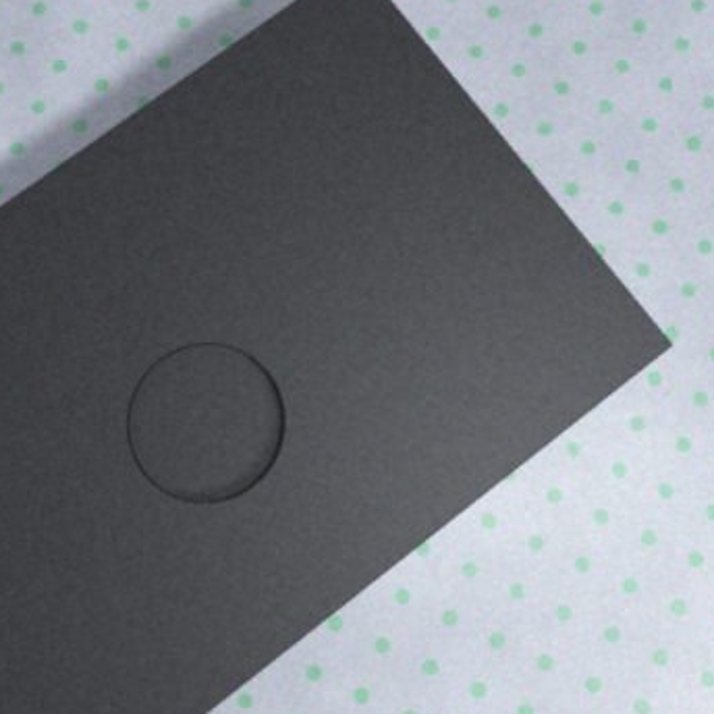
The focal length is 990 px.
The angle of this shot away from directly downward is 6 degrees.
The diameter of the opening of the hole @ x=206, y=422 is 4 cm.
